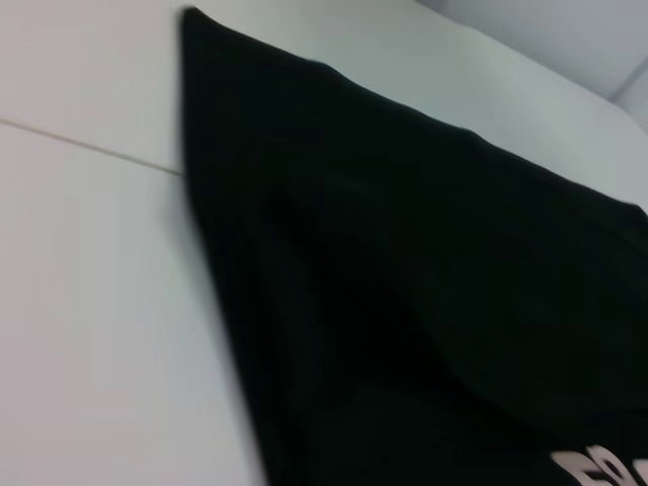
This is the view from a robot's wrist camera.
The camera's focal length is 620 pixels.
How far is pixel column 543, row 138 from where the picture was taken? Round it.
70 centimetres
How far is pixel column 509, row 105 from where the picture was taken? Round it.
72 centimetres
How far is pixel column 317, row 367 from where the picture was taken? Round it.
26 centimetres
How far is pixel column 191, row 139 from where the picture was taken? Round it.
33 centimetres
